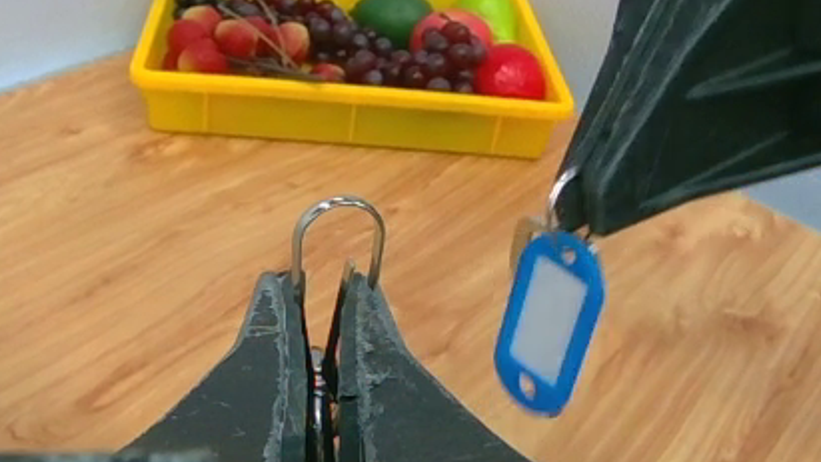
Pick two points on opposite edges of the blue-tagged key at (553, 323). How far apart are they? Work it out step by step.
Actual size ≈ 1.9 cm
Opposite edges: (506, 311), (591, 333)
Size in pixels = √((591 - 506)² + (333 - 311)²) = 88 px
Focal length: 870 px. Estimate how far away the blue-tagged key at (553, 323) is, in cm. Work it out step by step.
Depth = focal length · actual size / size in pixels = 870 · 1.9 / 88 = 18.8 cm
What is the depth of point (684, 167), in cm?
20.2
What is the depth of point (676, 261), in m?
0.673
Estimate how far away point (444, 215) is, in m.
0.688
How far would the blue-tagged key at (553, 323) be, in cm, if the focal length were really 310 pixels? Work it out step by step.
Depth = focal length · actual size / size in pixels = 310 · 1.9 / 88 = 6.7 cm
